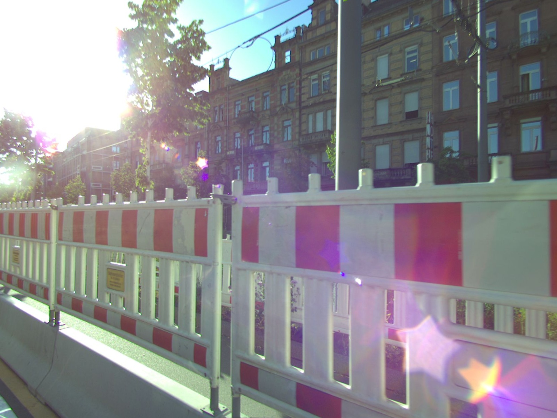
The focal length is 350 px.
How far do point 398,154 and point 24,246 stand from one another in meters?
26.5

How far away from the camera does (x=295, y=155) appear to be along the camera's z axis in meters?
30.9

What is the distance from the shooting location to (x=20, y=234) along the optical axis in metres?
3.67

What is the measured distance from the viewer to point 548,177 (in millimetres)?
23406

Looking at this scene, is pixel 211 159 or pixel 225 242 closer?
pixel 225 242

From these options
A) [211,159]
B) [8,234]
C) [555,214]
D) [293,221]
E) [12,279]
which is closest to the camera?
[8,234]

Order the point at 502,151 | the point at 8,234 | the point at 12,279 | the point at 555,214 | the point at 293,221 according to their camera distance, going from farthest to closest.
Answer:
the point at 293,221
the point at 502,151
the point at 555,214
the point at 12,279
the point at 8,234

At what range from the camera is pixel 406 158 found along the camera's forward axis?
29.0 meters

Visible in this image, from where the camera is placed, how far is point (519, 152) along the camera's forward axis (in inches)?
959

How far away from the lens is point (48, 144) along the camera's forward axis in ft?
46.1

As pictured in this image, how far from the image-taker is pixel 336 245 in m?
13.8

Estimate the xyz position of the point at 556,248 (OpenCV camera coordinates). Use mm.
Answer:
(15435, 2142, 20706)

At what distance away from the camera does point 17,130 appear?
12897mm

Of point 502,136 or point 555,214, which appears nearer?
point 555,214

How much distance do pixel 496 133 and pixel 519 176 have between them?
3293 millimetres

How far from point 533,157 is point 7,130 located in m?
29.3

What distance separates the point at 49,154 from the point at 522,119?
28.0 meters

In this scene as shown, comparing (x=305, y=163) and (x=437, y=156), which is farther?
(x=305, y=163)

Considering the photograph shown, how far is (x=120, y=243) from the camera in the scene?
265 inches

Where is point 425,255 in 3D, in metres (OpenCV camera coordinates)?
(1.25, 0.39, 3.08)

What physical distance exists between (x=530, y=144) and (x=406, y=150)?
783 cm

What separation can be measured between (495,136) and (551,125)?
2.92 meters

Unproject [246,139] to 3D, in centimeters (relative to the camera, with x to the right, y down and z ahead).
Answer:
(-372, -771, 3964)
